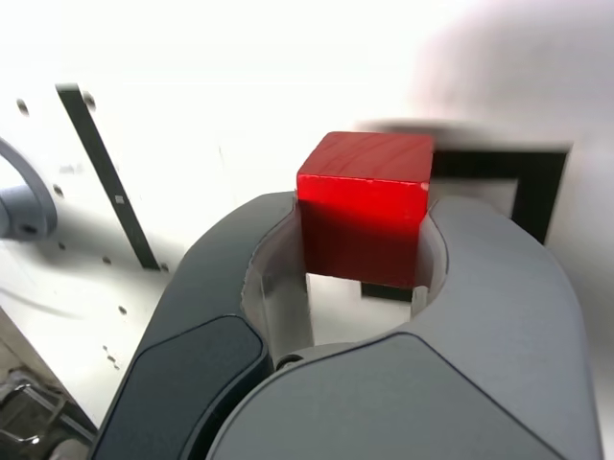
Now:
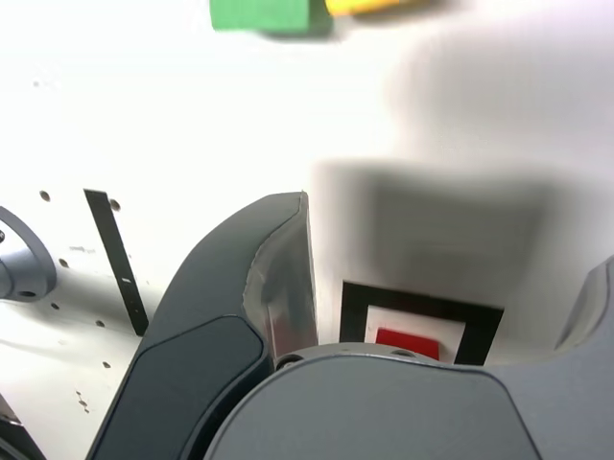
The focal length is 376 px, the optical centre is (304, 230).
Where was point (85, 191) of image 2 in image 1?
[58, 89]
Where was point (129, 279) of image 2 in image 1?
[122, 197]
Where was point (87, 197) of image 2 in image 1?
[62, 98]
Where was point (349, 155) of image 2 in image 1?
out of view
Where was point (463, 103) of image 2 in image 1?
out of view
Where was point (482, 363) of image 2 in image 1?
[544, 240]
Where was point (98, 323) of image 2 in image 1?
[105, 260]
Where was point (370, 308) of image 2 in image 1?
hidden
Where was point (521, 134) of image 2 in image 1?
out of view
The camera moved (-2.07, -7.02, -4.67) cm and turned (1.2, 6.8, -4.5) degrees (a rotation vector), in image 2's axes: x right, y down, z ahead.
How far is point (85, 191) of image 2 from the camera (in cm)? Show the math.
In image 1: (58, 89)
Lens distortion: small
Corrected for the turn = (58, 89) rotated by (-1.2, -6.8, 4.5) degrees = (4, 64)
Parallax in y = 64 − 191 = -127 px
Pixels from centre = 64 − 230 = -166 px
Depth = (focal length × move down − pixels from centre × move ahead) / parallax = (376 × (-7.02) − (-166) × (-4.67)) / (-127) = (-2639.52 − 775.22) / (-127) = -3414.74 / (-127) = 26.9 cm
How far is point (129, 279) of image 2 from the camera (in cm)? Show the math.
In image 1: (122, 197)
Lens distortion: small
Corrected for the turn = (122, 197) rotated by (-1.2, -6.8, 4.5) degrees = (67, 186)
Parallax in y = 186 − 279 = -93 px
Pixels from centre = 186 − 230 = -44 px
Depth = (focal length × move down − pixels from centre × move ahead) / parallax = (376 × (-7.02) − (-44) × (-4.67)) / (-93) = (-2639.52 − 205.48) / (-93) = -2845 / (-93) = 30.6 cm
